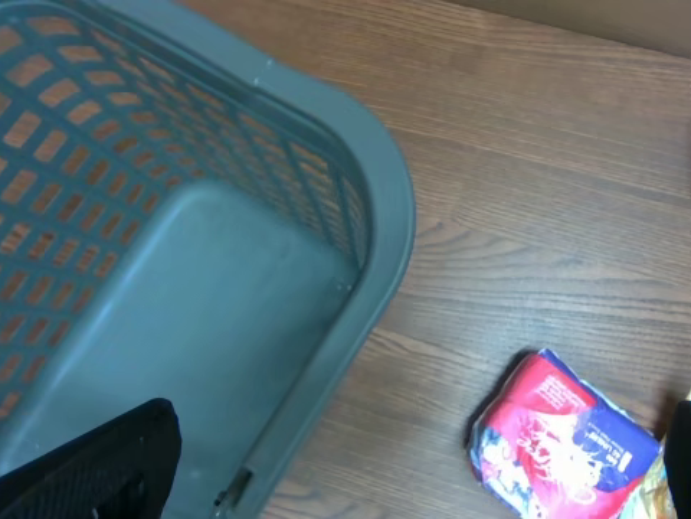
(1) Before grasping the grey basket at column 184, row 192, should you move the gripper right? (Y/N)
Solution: N
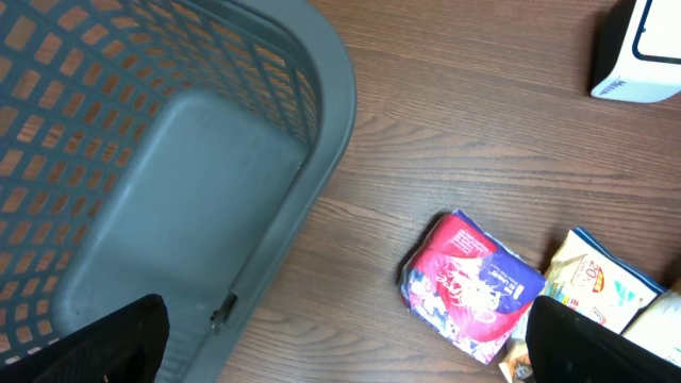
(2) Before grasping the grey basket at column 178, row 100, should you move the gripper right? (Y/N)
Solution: N
